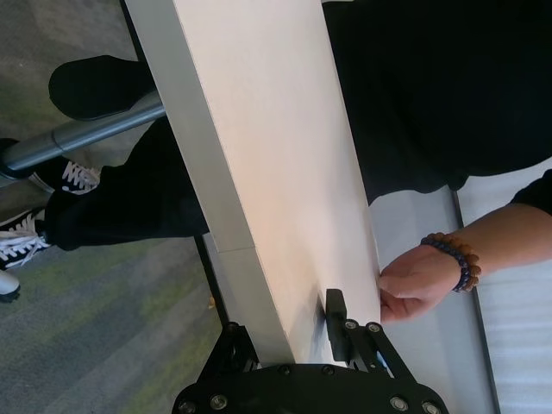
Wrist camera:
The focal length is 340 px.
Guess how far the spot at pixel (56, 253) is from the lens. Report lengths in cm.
Relative to the camera, the spot at pixel (56, 253) sits at a depth of 85.2 centimetres.
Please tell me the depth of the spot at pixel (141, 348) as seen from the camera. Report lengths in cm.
Measured from the camera, the spot at pixel (141, 348) is 103.7 centimetres away.
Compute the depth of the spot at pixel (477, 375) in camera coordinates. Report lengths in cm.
Looking through the camera, the spot at pixel (477, 375) is about 119.7 centimetres away.
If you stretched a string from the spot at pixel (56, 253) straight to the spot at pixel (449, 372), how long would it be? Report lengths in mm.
The estimated distance from the spot at pixel (449, 372) to the spot at pixel (56, 253) is 1342 millimetres.
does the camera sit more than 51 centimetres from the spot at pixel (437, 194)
Yep.
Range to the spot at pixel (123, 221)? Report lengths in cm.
Relative to the camera, the spot at pixel (123, 221) sits at a depth of 65.2 centimetres.
